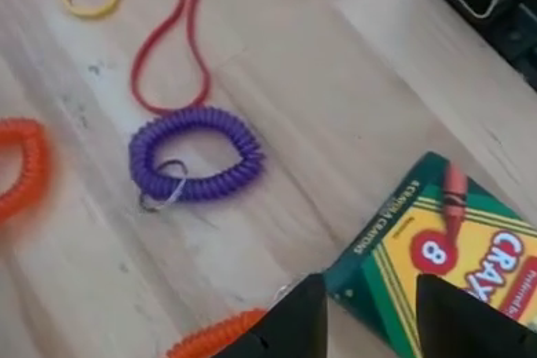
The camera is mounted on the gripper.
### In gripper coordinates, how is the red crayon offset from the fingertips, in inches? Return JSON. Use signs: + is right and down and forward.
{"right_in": 1.5, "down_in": -0.2, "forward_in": 2.8}

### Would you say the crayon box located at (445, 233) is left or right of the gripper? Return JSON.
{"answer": "right"}

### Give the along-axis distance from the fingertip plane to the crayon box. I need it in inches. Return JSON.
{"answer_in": 2.3}

